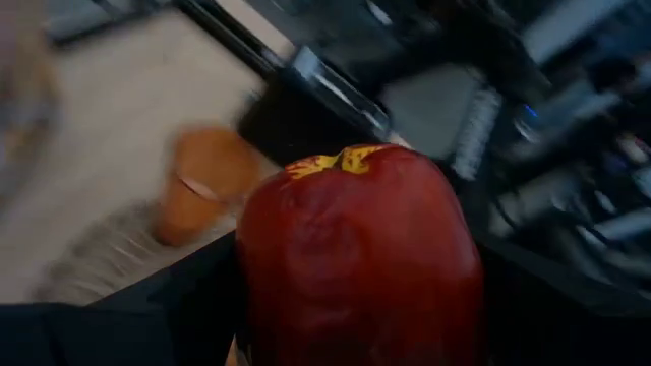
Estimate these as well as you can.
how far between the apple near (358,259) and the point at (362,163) 1.0 in
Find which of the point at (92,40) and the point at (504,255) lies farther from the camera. the point at (92,40)
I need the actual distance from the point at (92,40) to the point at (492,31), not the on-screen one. 21.8 in
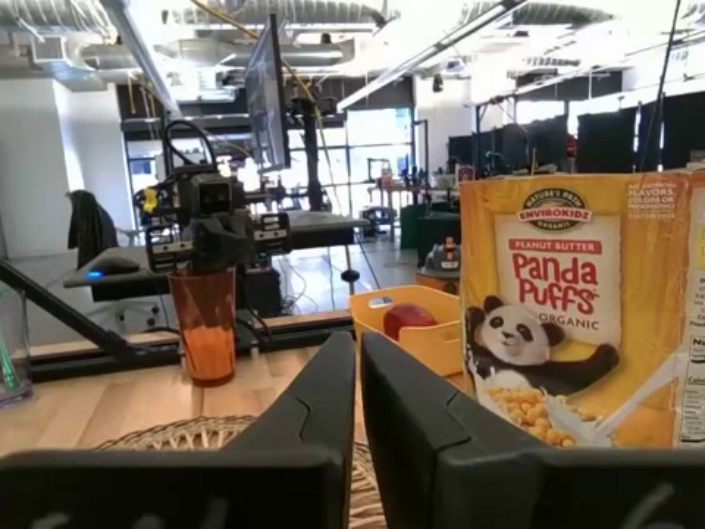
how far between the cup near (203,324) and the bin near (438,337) 12.2 in
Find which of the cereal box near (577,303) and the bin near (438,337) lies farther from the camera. the bin
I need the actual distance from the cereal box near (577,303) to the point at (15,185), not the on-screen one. 245.6 in
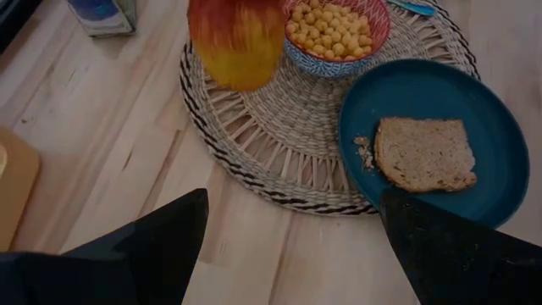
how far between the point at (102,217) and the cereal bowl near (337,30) 12.1 in
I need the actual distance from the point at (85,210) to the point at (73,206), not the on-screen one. 0.5 in
